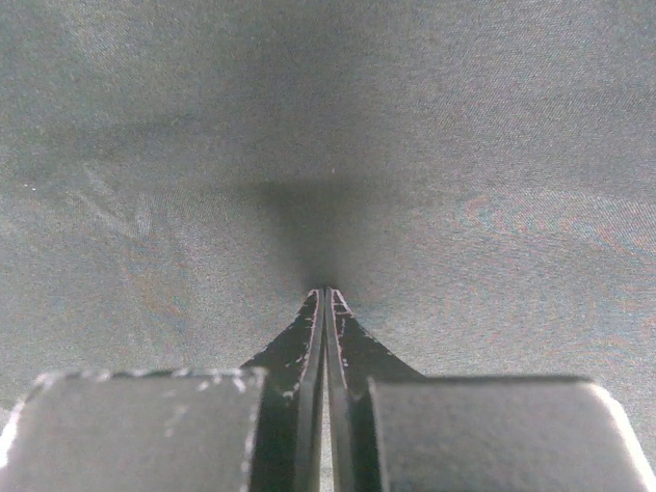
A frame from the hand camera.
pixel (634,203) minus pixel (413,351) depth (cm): -3.6
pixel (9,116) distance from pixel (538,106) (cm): 15.5
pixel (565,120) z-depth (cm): 11.3
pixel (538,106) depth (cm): 11.1
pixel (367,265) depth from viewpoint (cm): 14.0
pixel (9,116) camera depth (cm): 12.2
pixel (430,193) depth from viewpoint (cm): 12.6
